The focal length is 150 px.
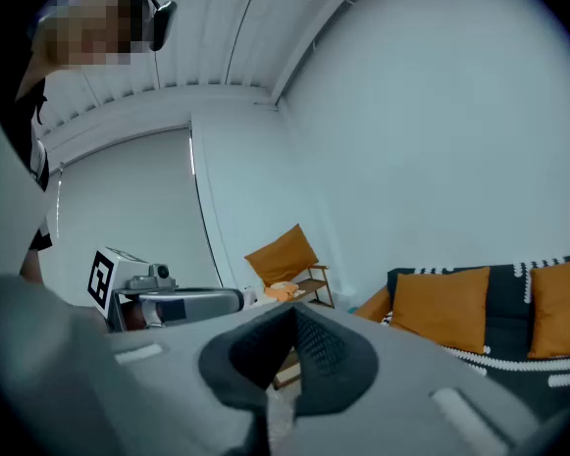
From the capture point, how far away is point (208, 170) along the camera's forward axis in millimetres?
1182

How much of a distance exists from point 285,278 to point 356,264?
64.6 cm

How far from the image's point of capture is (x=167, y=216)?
3.492 feet

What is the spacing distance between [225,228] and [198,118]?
47.83 inches

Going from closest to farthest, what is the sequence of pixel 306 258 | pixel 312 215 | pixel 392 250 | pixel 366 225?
pixel 392 250, pixel 366 225, pixel 306 258, pixel 312 215

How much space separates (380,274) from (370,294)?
0.808 ft

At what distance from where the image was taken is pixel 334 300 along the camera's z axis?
1.418 meters

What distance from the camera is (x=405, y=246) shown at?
0.800 metres

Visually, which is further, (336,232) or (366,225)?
(336,232)

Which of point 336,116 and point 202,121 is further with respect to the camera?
point 202,121

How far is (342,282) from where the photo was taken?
1345mm

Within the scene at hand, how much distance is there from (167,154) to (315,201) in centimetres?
153.4

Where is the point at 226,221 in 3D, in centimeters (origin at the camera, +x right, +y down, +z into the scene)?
(-48.1, -5.6, 117.0)

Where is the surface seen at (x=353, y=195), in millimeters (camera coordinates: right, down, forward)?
(552, -264, 1103)

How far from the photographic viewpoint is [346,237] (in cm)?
125.1

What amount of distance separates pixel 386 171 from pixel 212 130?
1.573 m

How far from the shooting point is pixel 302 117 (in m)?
1.384

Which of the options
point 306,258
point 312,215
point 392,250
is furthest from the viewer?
point 312,215

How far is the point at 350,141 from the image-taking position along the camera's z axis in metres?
1.000

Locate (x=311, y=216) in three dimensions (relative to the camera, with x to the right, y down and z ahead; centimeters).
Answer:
(26.8, -12.0, 147.6)

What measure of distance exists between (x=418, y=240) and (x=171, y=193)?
1897mm

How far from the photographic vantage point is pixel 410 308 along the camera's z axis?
578 mm
